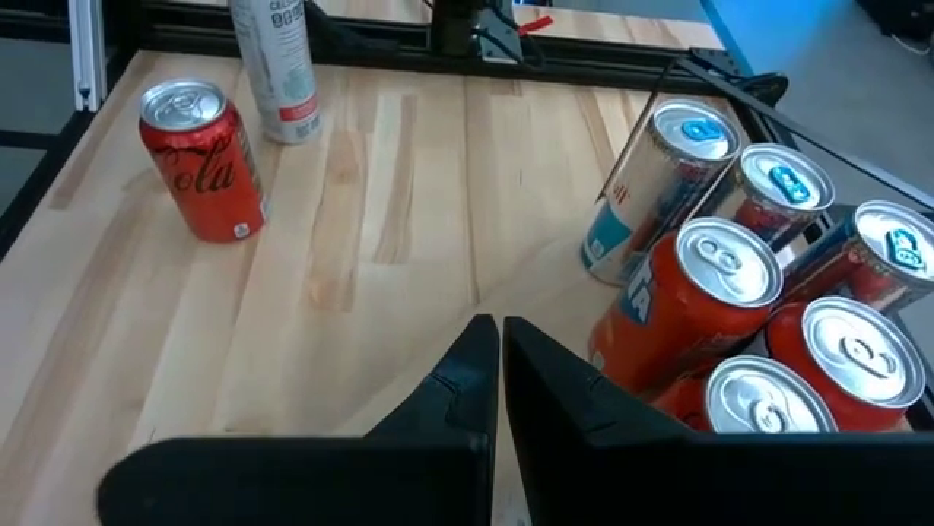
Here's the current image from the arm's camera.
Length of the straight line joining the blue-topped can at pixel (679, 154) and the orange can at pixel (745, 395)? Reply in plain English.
Straight-line distance, the blue-topped can at pixel (679, 154) to the orange can at pixel (745, 395): 0.136 m.
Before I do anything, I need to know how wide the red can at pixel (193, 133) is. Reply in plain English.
For the red can at pixel (193, 133), the width is 0.063 m.
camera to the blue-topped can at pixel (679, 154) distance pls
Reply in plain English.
The range from the camera to the blue-topped can at pixel (679, 154) is 0.265 m.
